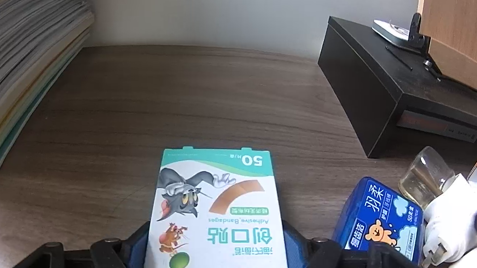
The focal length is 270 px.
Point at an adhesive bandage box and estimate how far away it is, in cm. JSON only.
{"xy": [216, 237], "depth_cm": 12.5}
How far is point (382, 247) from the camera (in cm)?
8.4
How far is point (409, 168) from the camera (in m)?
0.184
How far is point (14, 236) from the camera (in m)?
0.149
